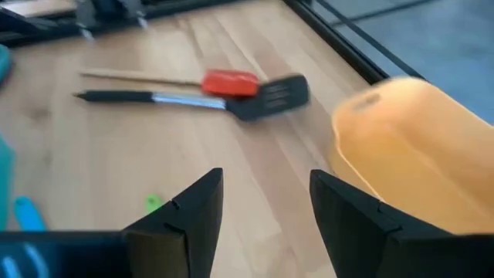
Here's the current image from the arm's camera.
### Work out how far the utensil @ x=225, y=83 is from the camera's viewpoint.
Around 38.0 cm.

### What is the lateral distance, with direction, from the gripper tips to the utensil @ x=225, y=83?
4.2 cm to the left.

